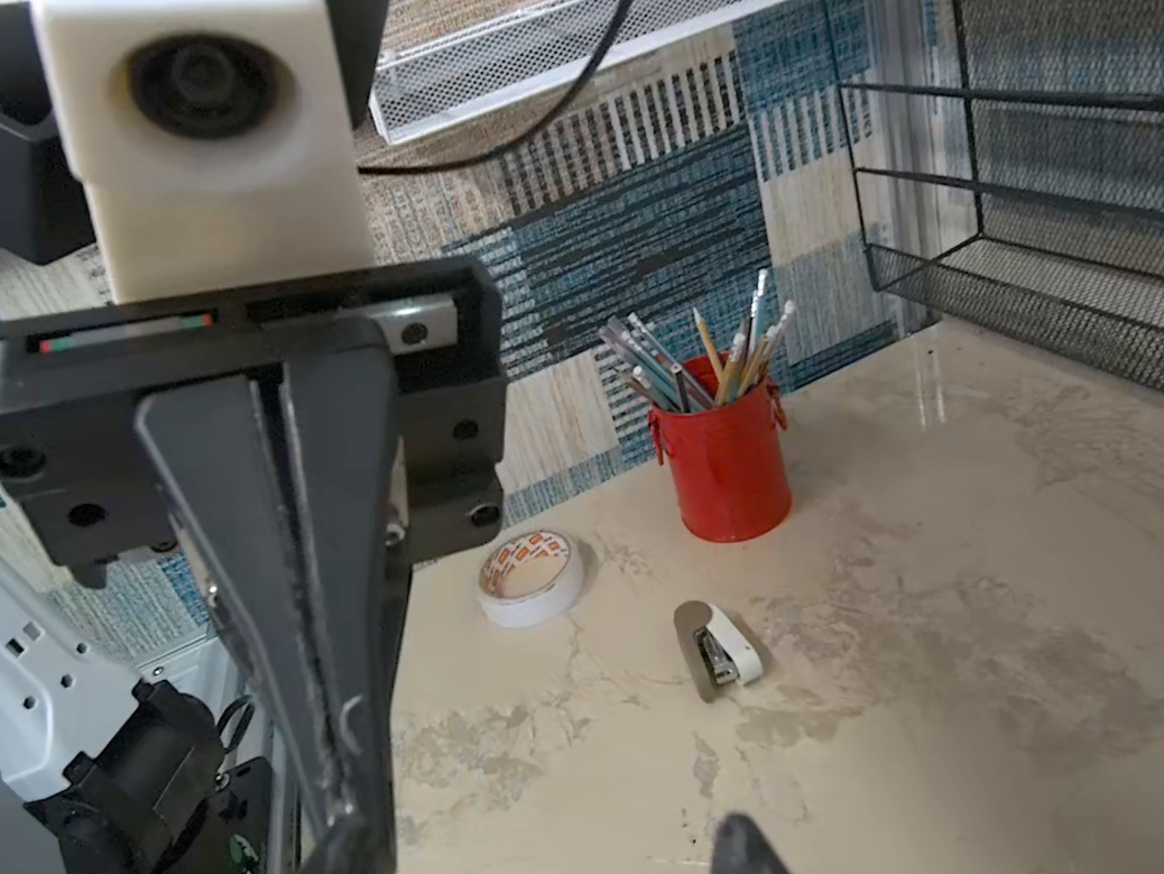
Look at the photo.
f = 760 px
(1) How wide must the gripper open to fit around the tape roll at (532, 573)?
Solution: about 0.090 m
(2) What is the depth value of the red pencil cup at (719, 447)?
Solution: about 0.570 m
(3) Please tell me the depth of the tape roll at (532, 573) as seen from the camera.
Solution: about 0.624 m
